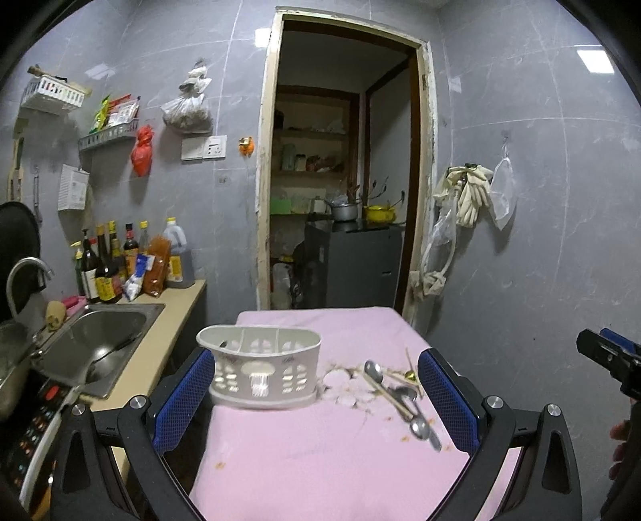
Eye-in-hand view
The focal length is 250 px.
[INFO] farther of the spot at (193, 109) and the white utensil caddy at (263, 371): the spot at (193, 109)
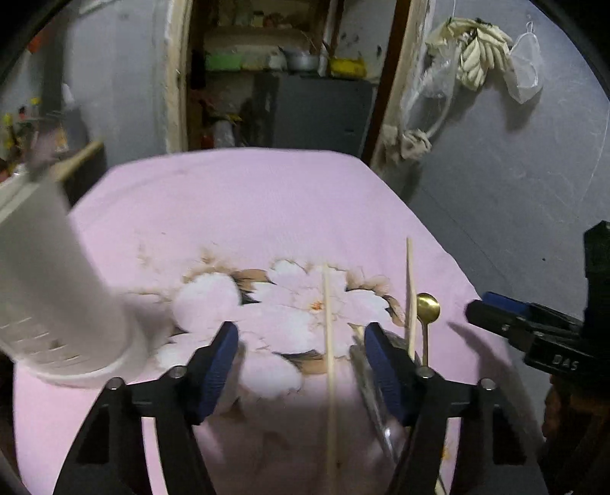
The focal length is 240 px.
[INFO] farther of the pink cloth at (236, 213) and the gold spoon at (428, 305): the pink cloth
